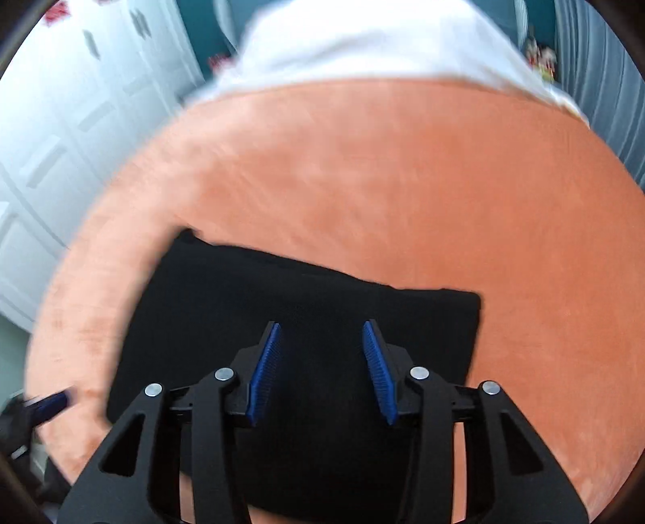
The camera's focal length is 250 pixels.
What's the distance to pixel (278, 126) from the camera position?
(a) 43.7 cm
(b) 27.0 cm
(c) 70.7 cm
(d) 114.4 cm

a

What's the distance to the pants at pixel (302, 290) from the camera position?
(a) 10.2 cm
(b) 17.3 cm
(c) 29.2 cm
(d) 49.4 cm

b

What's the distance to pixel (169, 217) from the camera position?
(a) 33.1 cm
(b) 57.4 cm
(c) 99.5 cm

a

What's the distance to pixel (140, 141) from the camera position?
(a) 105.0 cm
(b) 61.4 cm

a

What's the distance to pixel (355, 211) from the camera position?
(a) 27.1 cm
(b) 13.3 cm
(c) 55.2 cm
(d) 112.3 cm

a

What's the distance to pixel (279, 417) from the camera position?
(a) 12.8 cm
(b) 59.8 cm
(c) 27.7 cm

a

